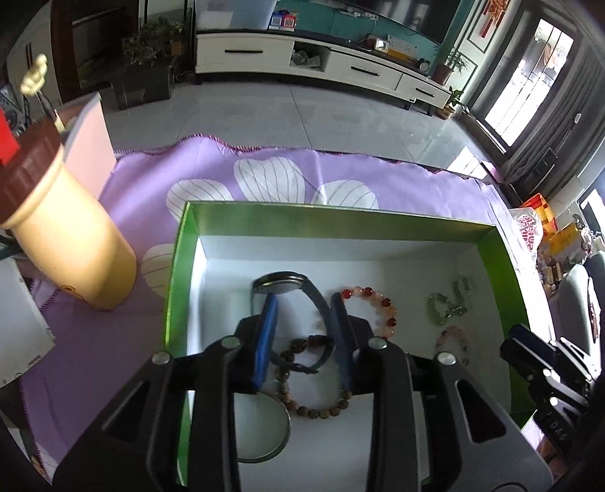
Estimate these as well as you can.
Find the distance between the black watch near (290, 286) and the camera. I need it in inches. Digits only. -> 6.0
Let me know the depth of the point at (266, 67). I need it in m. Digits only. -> 1.169
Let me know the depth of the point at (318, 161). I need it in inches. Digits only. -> 10.4
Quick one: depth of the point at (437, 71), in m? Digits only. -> 1.418
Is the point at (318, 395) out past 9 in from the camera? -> no
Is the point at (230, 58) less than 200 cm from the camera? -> yes
